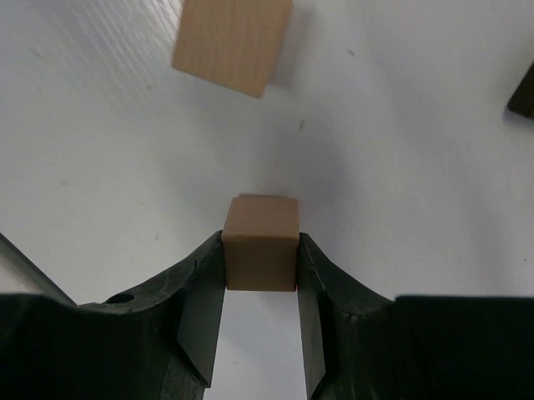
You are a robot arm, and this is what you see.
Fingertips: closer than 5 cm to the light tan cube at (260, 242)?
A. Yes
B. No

A. Yes

